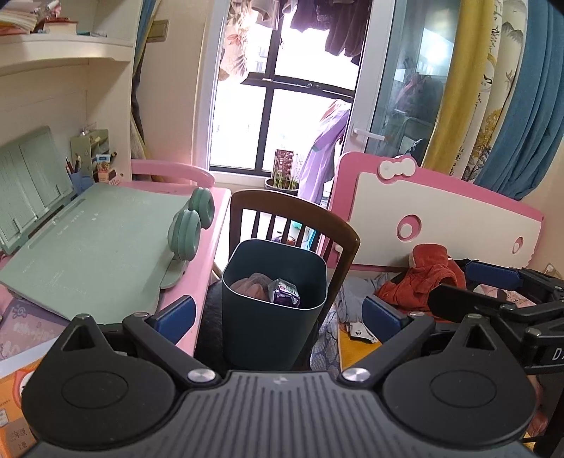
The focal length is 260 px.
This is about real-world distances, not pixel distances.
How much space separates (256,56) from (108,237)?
224.1 centimetres

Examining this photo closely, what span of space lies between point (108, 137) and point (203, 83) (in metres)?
0.386

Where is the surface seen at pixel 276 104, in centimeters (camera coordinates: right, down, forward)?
(-3.7, -123.0, 229.9)

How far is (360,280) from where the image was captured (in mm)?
988

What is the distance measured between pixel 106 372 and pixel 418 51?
131.1 centimetres

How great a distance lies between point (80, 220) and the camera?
498 mm

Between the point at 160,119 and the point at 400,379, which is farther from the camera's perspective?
the point at 160,119

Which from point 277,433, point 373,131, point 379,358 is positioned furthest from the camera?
point 373,131

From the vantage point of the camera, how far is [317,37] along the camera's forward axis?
73.01 inches

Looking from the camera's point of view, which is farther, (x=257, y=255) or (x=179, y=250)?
(x=257, y=255)

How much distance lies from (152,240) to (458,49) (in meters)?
1.208

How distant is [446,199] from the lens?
916mm

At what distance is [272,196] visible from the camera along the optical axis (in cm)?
84.5

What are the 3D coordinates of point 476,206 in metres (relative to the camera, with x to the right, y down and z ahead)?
(0.876, -0.124, 0.940)

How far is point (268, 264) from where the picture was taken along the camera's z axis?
2.277ft

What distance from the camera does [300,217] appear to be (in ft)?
2.735

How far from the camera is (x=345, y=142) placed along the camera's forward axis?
0.988 m
